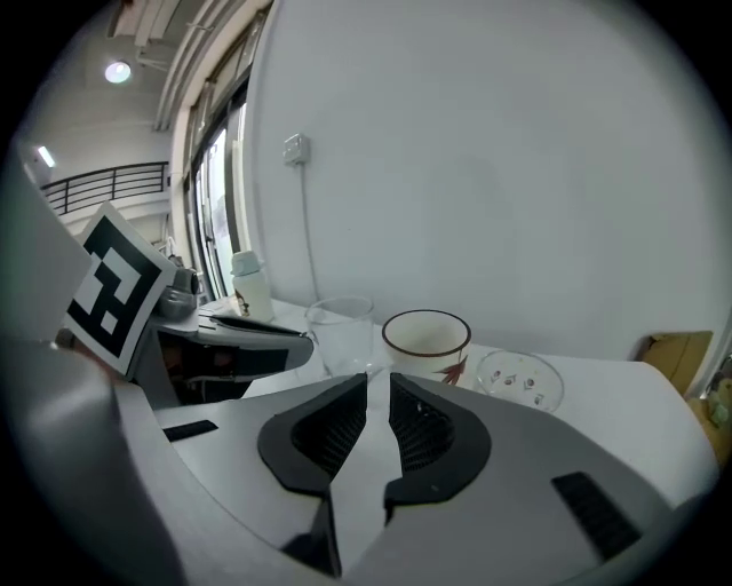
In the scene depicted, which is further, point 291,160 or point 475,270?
point 291,160

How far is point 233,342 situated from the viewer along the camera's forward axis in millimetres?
89

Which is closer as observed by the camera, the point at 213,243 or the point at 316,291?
the point at 316,291

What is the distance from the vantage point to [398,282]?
436mm

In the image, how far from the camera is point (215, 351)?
8.1cm

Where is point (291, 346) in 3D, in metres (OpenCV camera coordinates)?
(-0.063, 0.043, 0.124)

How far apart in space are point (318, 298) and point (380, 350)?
0.386 meters

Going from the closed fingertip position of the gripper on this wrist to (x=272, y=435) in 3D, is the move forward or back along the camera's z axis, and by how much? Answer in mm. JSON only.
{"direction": "back", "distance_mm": 63}

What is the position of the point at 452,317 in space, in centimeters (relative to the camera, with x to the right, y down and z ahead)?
(8.1, 2.7, 16.3)

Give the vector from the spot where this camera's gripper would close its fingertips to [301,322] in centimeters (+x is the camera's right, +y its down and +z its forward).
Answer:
(-16.6, 2.3, 29.6)

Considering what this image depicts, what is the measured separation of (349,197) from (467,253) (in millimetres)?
328

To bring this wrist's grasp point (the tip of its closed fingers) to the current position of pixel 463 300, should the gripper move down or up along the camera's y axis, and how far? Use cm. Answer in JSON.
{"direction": "up", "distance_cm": 3.2}

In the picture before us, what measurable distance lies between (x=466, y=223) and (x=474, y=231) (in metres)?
0.024

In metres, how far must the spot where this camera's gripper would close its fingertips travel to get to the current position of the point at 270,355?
0.066

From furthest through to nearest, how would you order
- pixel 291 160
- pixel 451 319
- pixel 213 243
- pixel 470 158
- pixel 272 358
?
1. pixel 213 243
2. pixel 291 160
3. pixel 470 158
4. pixel 451 319
5. pixel 272 358

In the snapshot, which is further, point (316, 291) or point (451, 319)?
point (316, 291)

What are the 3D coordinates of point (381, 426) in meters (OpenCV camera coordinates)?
(0.010, 0.140, 0.152)

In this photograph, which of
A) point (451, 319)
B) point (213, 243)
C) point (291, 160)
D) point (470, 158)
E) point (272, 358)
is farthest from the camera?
point (213, 243)

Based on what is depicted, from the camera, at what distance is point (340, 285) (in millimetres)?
533

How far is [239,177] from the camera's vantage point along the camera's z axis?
1.147m

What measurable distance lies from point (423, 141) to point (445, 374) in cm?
43.8

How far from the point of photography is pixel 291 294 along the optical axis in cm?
67.0

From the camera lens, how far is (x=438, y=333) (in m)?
0.161

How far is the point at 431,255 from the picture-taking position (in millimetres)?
378

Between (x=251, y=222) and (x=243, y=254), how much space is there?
427mm

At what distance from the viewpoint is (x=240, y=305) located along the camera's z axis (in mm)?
357

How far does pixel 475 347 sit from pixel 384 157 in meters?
0.454
